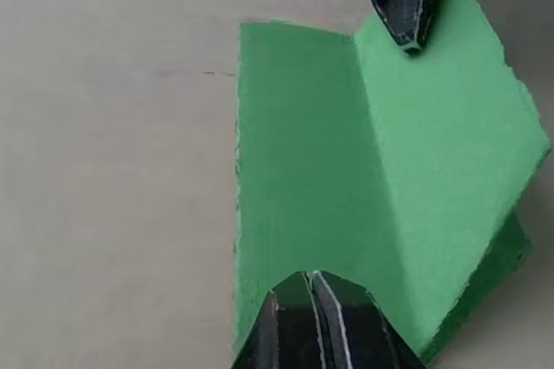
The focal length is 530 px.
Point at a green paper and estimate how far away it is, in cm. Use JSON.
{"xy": [387, 163], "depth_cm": 13.6}
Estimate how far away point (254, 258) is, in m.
0.115
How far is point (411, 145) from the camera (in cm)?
13.3
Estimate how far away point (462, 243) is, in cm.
10.7
